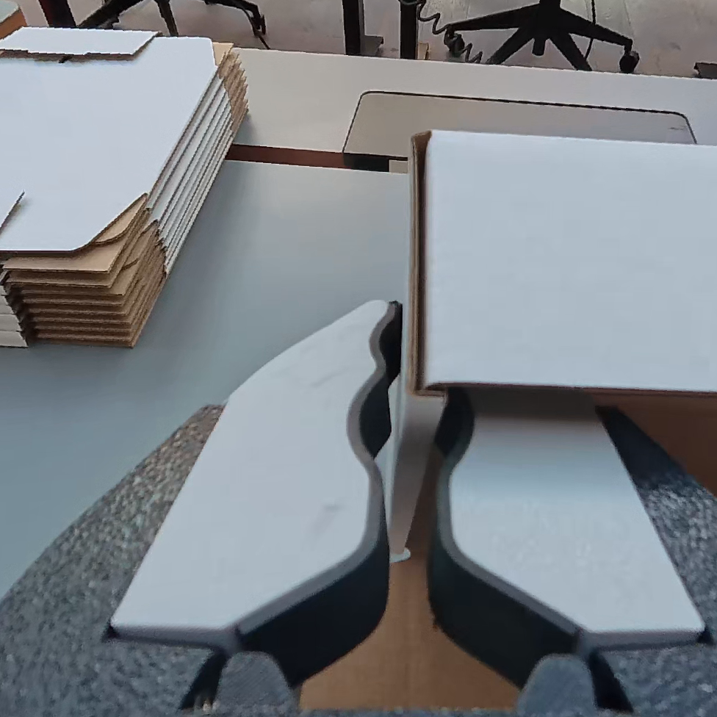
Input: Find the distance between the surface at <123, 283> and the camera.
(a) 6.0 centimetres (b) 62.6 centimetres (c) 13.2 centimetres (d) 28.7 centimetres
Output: d
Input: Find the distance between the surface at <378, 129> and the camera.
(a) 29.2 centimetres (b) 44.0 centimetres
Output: b
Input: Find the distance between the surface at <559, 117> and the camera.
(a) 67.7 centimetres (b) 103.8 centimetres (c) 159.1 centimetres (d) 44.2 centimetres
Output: d
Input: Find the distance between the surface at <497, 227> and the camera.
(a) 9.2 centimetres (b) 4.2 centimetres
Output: a
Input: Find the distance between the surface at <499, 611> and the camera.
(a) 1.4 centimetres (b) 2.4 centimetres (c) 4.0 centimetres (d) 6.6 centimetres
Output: d
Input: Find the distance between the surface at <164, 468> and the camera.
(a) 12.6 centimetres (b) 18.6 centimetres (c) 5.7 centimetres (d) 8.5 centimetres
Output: d
